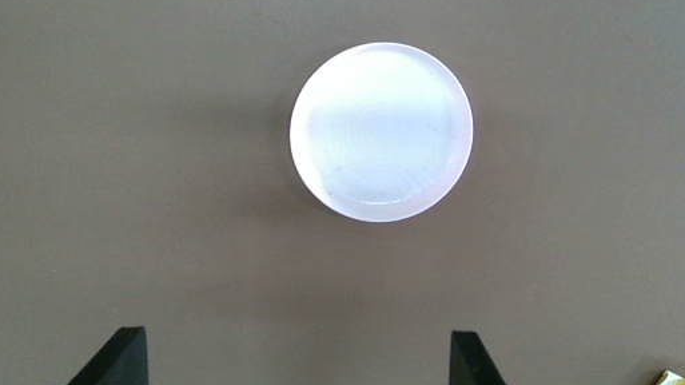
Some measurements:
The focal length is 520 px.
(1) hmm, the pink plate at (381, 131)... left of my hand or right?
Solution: Right
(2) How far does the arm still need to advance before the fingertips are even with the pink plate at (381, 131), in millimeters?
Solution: Approximately 377 millimetres
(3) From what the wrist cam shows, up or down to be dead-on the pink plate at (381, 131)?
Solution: Up
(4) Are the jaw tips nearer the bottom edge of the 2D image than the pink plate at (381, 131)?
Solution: Yes
